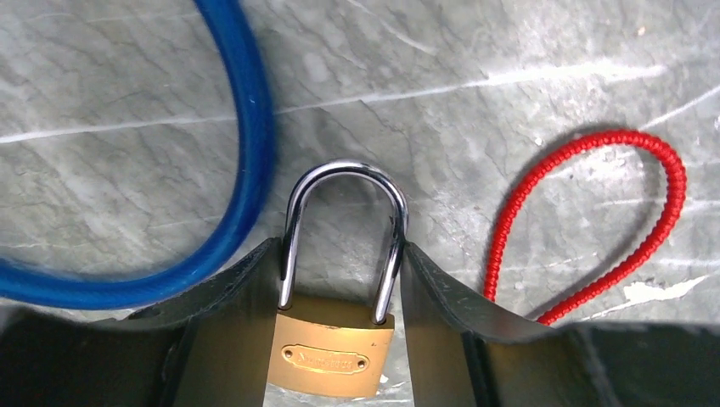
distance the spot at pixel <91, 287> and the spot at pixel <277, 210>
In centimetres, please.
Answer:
9.3cm
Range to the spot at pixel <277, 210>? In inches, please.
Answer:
5.8in
